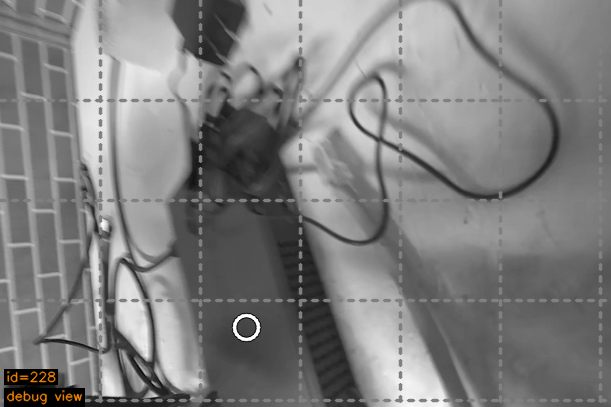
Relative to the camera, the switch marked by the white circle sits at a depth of 6.0 in.
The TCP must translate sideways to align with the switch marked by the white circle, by 0.6 in to the left.
